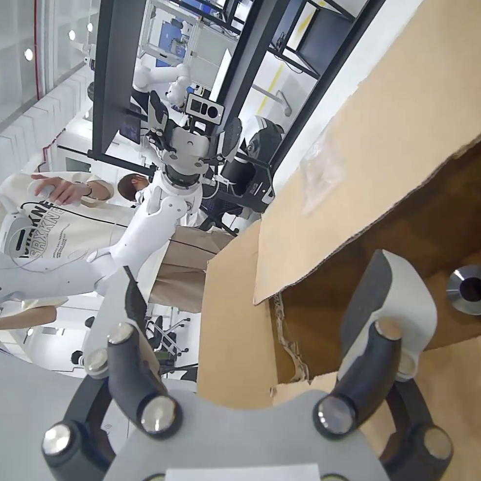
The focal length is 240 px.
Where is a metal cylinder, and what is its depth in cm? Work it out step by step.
Position in the image: (475, 290)
Edges: (471, 315), (479, 266)
Size in the image = √((479 − 471)² + (315 − 266)²) = 50 px
Real size ≈ 3.9 cm
Distance = focal length × real size ÷ size in the image = 240 × 3.9 ÷ 50 = 18.7 cm
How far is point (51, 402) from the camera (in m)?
0.37
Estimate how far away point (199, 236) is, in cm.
96.3
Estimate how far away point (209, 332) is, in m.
0.27
